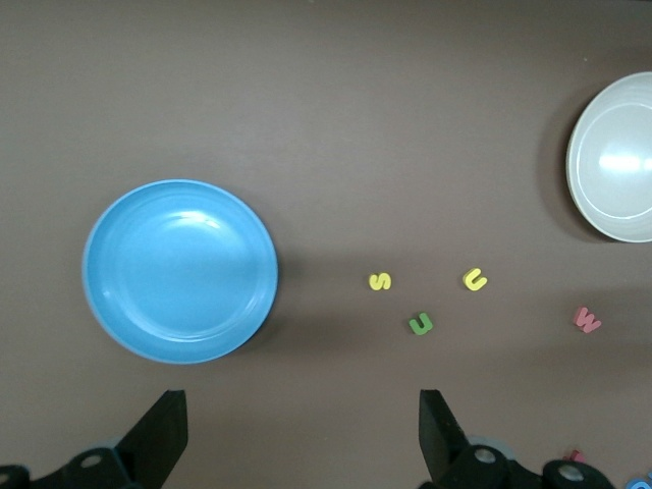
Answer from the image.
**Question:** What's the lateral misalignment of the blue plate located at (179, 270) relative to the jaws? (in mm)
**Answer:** Just about 154 millimetres to the left.

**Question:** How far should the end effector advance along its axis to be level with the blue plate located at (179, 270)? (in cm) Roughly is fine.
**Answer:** The blue plate located at (179, 270) is 27 centimetres ahead.

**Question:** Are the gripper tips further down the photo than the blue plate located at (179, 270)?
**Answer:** Yes.

